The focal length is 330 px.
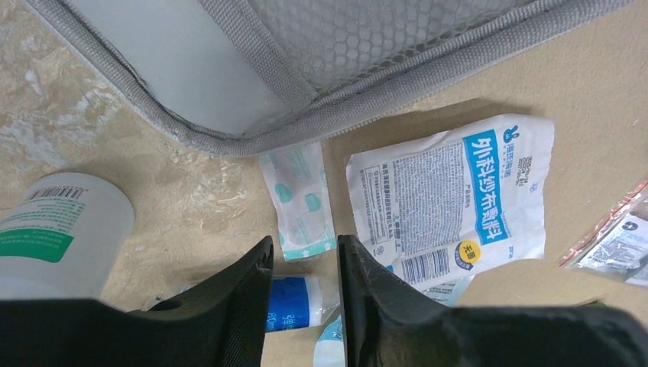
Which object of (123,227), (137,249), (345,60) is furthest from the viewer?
(137,249)

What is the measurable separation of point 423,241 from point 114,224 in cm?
15.3

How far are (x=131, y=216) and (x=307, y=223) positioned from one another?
0.297 ft

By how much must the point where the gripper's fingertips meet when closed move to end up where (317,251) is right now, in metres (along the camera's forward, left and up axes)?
(0.051, -0.001, -0.014)

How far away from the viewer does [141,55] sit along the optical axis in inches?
4.44

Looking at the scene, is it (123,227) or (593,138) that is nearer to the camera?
(123,227)

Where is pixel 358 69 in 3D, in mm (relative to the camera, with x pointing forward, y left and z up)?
(107, -10, 38)

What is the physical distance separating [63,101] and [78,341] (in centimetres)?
13.9

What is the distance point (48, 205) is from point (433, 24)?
0.511 ft

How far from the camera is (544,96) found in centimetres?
17.1

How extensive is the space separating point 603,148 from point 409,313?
205mm

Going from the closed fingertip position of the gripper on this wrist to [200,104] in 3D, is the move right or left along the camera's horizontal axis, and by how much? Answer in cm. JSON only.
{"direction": "left", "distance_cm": 4.0}

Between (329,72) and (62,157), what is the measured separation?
0.128 meters

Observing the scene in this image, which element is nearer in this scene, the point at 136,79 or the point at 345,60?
the point at 345,60

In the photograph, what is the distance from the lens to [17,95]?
0.129m

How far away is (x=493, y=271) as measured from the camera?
0.813ft

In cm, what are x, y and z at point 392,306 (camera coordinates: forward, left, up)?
(7.2, -1.4, -2.7)

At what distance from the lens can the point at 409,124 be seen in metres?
0.166

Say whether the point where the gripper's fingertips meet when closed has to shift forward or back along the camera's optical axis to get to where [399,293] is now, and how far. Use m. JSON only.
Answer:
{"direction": "back", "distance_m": 0.065}

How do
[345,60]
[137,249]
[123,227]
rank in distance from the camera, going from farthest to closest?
[137,249] → [123,227] → [345,60]

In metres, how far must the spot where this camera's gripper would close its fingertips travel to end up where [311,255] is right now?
0.061

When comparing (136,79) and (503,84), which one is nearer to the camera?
(136,79)

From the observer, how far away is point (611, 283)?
0.288 metres

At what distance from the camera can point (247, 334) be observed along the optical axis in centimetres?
9.1

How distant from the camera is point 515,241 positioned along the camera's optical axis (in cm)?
19.1

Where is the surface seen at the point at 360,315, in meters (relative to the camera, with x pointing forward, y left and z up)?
(0.090, -0.009, -0.035)

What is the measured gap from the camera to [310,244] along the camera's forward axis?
0.640 ft
